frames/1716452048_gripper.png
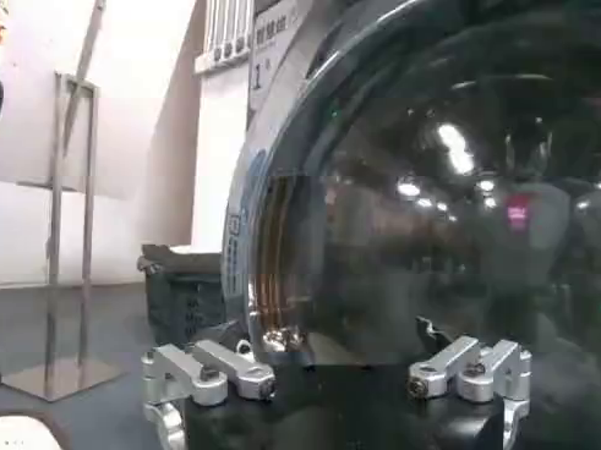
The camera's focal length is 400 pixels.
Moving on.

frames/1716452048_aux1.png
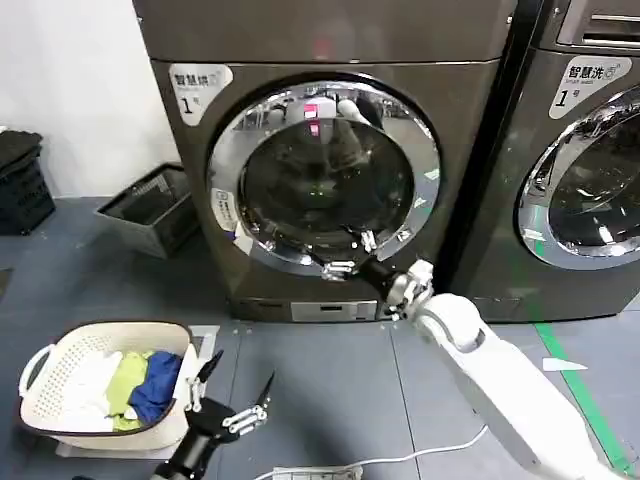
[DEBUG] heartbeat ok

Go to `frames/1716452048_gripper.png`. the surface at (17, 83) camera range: 4 feet
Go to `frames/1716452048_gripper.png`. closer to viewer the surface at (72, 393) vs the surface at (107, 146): The surface at (72, 393)
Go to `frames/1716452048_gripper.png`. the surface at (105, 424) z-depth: 4 feet
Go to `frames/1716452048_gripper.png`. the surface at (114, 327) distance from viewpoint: 7 feet
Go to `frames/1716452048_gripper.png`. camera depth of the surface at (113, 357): 5 feet
